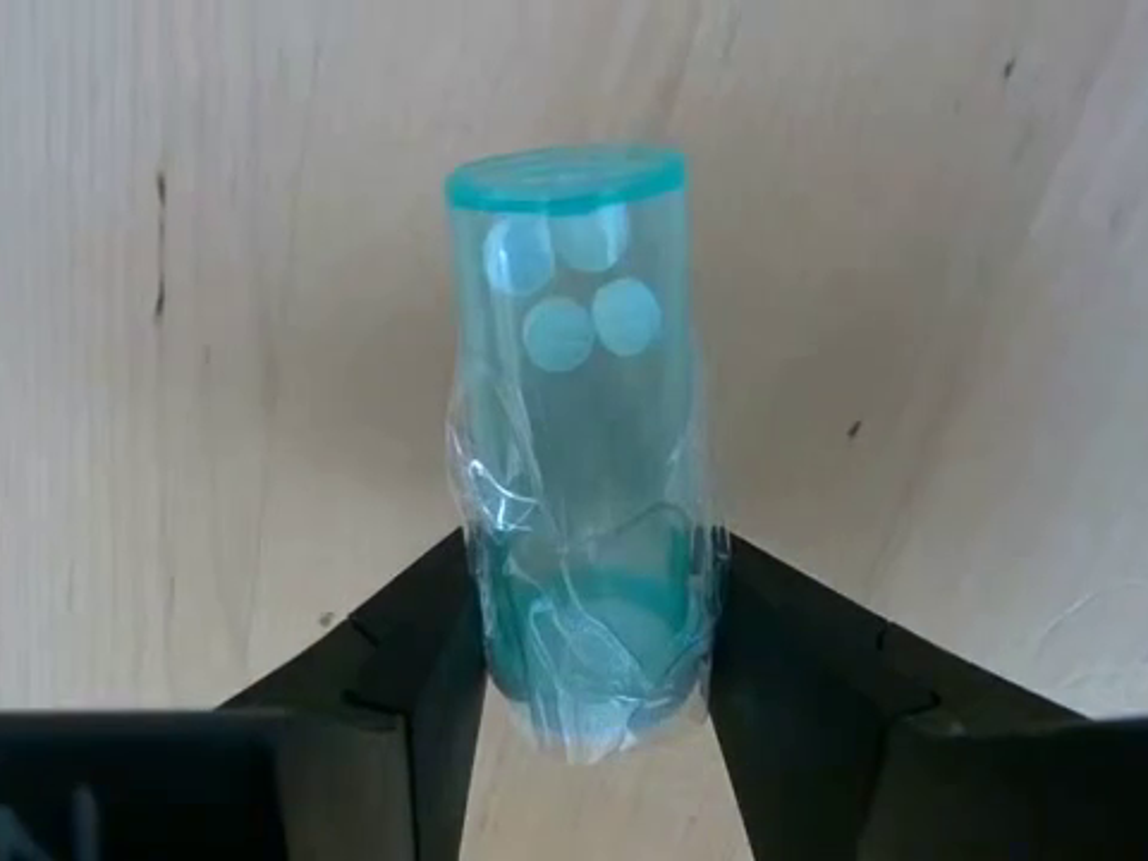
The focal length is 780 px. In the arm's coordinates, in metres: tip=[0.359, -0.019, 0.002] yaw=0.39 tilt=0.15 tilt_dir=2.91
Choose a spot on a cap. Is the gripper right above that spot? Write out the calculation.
Cap: pixel (584, 646)
Going straight down, the gripper lands at: (589, 573)
Offset right in the picture ≈ 0.000 m
Offset up in the picture ≈ 0.001 m
Picture right, in the arm's axes = (cos(yaw), sin(yaw)) = (cos(0.39), sin(0.39)) = (0.925, 0.380)
Picture up, in the arm's axes = (-sin(yaw), cos(yaw)) = (-0.380, 0.925)
Move = offset right * picture right + offset up * picture up = 0.000 * (0.925, 0.380) + 0.001 * (-0.380, 0.925) = (0.000, 0.001) m
Target = tip + move = (0.359, -0.019) + (0.000, 0.001) = (0.359, -0.018) m
Length of the move = sqrt(0.000^2 + 0.001^2) = 0.001 m
Lined up (within 0.02 m)? 0.001 < 0.02, so yes
